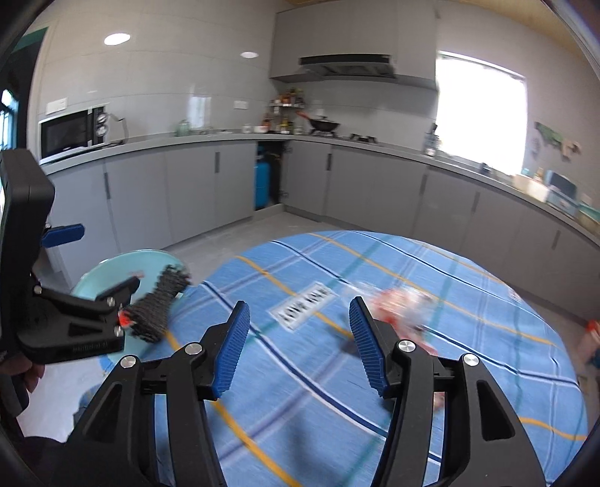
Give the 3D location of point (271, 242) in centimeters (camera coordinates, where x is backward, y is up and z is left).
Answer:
(-42.2, 0.7, 4.7)

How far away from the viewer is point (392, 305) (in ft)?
0.684

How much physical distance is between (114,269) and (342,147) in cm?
183.4

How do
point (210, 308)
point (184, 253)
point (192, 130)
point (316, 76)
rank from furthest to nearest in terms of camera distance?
point (316, 76) → point (192, 130) → point (184, 253) → point (210, 308)

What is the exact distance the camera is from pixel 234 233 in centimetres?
182.7

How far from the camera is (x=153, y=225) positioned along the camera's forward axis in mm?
1254

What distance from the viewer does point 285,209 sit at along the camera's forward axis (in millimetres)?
2372

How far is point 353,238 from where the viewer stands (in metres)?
0.458

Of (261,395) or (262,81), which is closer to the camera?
(261,395)

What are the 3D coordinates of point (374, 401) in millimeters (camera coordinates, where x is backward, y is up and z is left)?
(-169, -143, -70)

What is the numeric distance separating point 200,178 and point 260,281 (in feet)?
4.494

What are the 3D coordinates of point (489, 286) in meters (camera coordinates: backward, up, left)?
(-0.329, -0.078, -0.372)

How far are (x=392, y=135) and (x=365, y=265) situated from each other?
213.4cm

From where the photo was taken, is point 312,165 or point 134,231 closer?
point 134,231

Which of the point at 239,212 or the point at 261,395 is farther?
the point at 239,212

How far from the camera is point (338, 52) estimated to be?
5.284 feet

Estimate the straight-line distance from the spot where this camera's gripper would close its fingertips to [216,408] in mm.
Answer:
117

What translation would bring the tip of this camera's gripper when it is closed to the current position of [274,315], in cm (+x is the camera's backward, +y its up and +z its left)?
(-13.1, -4.4, 2.7)

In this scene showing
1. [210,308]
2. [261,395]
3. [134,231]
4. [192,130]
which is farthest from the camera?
[192,130]

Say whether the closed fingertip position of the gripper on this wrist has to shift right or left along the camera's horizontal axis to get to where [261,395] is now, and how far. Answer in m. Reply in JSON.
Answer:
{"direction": "left", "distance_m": 0.032}

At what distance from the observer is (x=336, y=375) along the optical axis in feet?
0.647

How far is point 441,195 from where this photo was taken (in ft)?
4.762

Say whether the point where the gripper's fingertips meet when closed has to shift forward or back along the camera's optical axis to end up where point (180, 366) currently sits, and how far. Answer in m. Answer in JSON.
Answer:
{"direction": "back", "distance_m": 0.066}

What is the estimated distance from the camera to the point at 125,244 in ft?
3.671

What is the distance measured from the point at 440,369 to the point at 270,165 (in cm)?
228.7

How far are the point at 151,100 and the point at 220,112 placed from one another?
2.440ft

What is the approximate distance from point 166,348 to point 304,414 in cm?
14.4
